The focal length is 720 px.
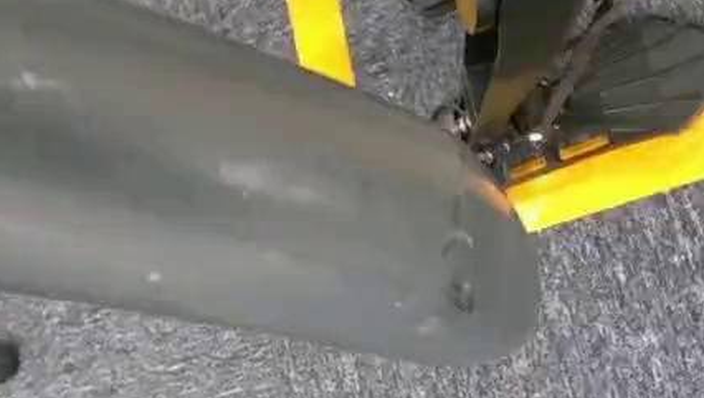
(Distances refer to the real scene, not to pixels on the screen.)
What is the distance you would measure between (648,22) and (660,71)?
0.130ft

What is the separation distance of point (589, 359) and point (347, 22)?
1.258ft

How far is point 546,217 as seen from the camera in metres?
0.581

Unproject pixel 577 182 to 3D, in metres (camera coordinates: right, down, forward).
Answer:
(0.173, -0.011, 0.573)

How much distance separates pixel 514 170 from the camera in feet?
1.929

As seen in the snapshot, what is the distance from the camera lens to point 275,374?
0.693 meters

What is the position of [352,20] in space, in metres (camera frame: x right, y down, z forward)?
(-0.001, -0.169, 0.712)

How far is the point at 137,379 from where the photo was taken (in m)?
0.788

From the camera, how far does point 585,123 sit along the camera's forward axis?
21.99 inches

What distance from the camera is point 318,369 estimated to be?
0.668 meters

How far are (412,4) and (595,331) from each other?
323 millimetres

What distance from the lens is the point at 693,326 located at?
514mm

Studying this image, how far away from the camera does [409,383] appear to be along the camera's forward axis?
61.8cm

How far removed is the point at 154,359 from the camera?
0.781m

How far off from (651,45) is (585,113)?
0.210ft

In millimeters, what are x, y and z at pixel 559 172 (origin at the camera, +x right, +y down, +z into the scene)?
(162, -19, 582)
